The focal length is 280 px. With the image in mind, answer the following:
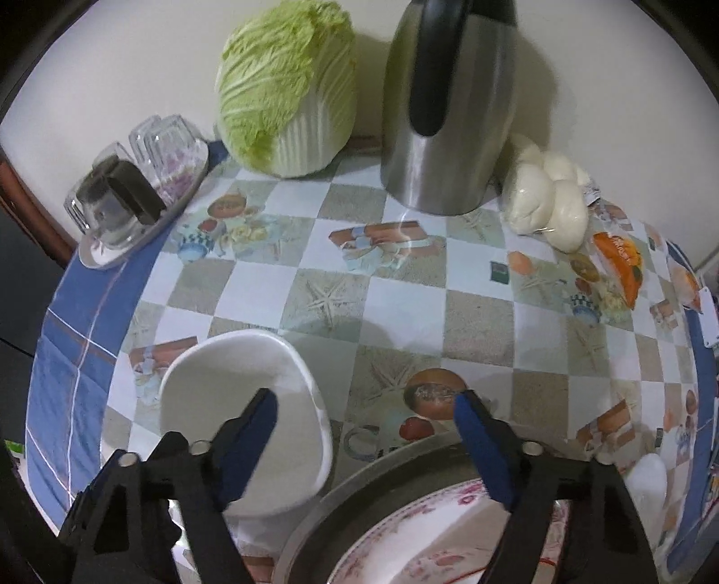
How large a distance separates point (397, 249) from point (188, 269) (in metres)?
0.213

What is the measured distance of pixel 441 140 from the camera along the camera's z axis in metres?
0.198

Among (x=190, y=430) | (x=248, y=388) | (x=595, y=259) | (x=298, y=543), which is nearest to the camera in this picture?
(x=298, y=543)

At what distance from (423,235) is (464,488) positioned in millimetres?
219

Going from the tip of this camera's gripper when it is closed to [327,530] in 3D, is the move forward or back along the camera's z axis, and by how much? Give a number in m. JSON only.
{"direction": "back", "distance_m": 0.019}

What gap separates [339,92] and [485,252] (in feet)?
0.691

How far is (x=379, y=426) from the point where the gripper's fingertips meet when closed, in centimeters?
7.5

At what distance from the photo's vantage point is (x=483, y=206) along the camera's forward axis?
278mm

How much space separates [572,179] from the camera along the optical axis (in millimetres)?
214

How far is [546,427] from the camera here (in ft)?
0.603

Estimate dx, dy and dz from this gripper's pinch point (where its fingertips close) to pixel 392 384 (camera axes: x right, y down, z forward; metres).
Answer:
(0.020, 0.014, 0.072)

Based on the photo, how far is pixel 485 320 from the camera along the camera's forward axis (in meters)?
0.220

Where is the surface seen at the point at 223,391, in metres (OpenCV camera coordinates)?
(-0.108, 0.057, 0.187)

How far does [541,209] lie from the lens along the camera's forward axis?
215 millimetres

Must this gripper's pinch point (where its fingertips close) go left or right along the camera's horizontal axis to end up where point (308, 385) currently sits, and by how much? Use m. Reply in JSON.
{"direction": "left", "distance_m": 0.031}

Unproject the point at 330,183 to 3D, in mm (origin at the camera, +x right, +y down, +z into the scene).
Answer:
(-39, -153, 289)

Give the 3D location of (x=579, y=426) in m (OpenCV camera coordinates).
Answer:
(0.197, 0.100, 0.181)

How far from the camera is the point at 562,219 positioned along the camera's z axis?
21.2 cm

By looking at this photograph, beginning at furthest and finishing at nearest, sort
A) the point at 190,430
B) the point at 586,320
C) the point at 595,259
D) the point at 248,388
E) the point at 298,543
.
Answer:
the point at 595,259, the point at 586,320, the point at 248,388, the point at 190,430, the point at 298,543

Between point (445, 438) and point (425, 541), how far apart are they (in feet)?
0.246

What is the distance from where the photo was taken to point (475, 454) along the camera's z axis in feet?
0.278

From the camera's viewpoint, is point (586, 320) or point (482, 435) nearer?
point (482, 435)

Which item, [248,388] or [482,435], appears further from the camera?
[248,388]

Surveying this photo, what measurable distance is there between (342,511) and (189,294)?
230mm

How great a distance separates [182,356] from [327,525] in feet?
0.428

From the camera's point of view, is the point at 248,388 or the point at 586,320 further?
the point at 586,320

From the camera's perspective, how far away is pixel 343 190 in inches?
11.17
